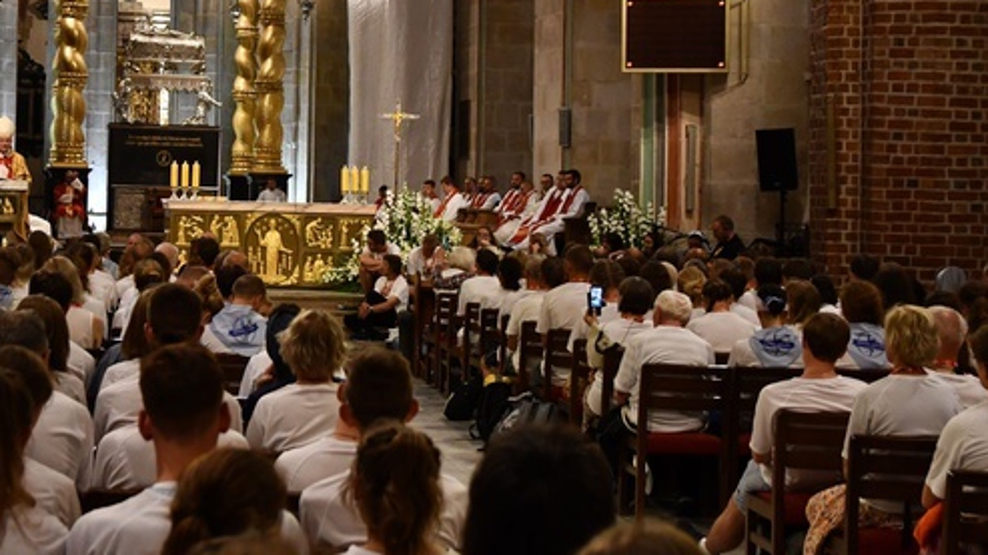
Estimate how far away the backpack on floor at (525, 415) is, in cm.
931.2
